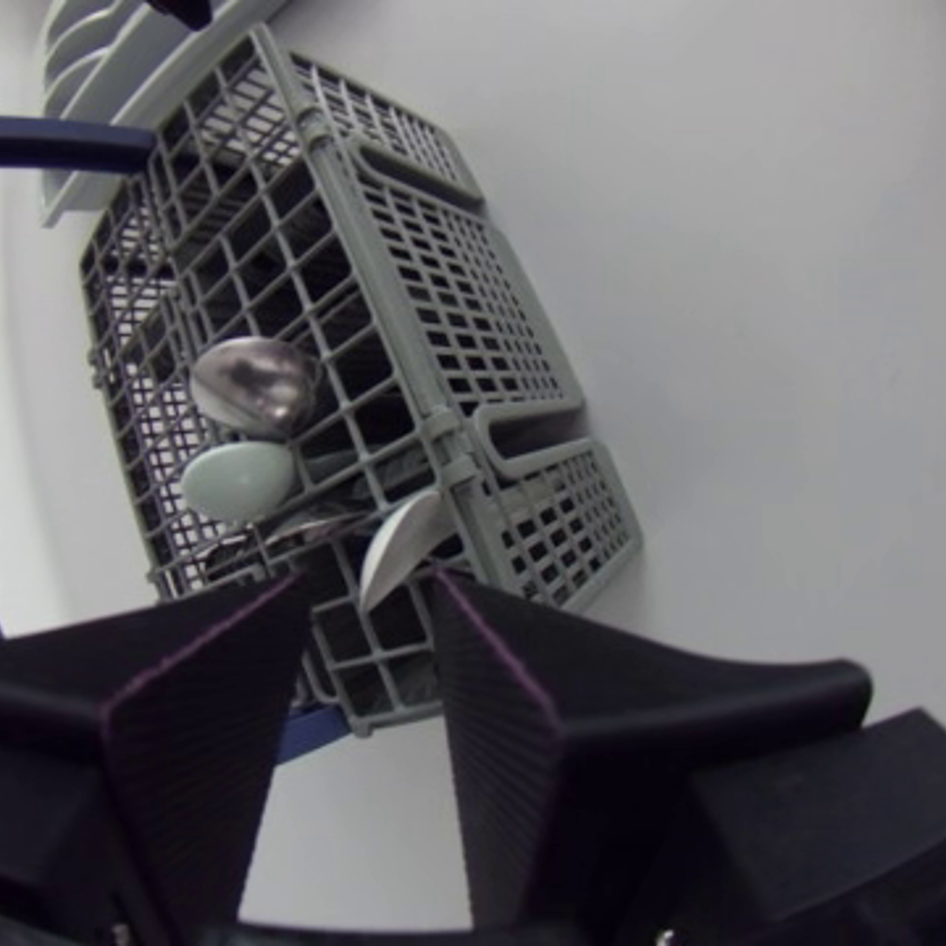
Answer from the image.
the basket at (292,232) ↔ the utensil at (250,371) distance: 4.4 cm
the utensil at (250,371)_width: 3.3 cm
